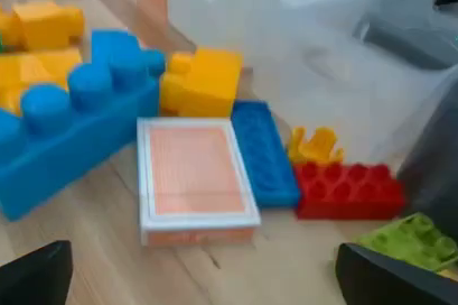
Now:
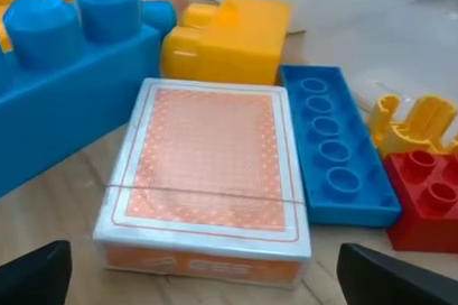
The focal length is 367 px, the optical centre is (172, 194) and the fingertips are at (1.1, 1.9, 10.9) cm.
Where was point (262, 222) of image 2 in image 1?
[230, 207]
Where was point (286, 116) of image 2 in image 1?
[235, 139]
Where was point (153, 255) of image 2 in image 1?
[176, 234]
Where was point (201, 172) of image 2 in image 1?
[190, 180]
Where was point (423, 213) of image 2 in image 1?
[311, 198]
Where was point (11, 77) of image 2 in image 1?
[73, 118]
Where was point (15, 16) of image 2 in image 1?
[76, 81]
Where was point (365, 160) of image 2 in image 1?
[280, 167]
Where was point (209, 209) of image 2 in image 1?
[200, 202]
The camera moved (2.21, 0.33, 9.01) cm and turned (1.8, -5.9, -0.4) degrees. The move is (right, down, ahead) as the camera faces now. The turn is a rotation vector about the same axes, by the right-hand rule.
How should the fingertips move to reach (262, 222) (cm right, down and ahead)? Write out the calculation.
Match in image 1: (230, 207)
Lens distortion: small
Without the rotation = (230, 207) rotated by (-1.8, 5.9, 0.4) degrees = (270, 220)
Parallax in x = 270 − 262 = 8 px, too small to triangulate
Depth ≈ 11.4 cm
Right of the camera = (x − centre x) × depth ÷ focal length = (262 − 172) × 11.4 ÷ 367 = 2.8 cm
Down from the camera = (y − centre y) × depth ÷ focal length = (222 − 194) × 11.4 ÷ 367 = 0.9 cm
Offset = (right, down, depth) − fingertips = (2.8, 0.9, 11.4) − (1.1, 1.9, 10.9) = (1.7, -1.0, 0.5) cm
Between the fingers? maybe
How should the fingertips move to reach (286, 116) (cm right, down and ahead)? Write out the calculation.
Match in image 1: (235, 139)
Lens distortion: small
Without the rotation = (235, 139) rotated by (-1.8, 5.9, 0.4) degrees = (275, 150)
Parallax in y = 150 − 116 = 34 px
Pixels from centre = 150 − 194 = -44 px
Depth = (focal length × move down − pixels from centre × move ahead) ÷ parallax = (367 × 0.33 − (-44) × 9.01) ÷ 34 = (121.11 − (-396.44)) ÷ 34 = 517.55 ÷ 34 = 15.2 cm
Right of the camera = (x − centre x) × depth ÷ focal length = (286 − 172) × 15.2 ÷ 367 = 4.7 cm
Down from the camera = (y − centre y) × depth ÷ focal length = (116 − 194) × 15.2 ÷ 367 = -3.2 cm
Offset = (right, down, depth) − fingertips = (4.7, -3.2, 15.2) − (1.1, 1.9, 10.9) = (3.6, -5.1, 4.3) cm
Between the fingers? no
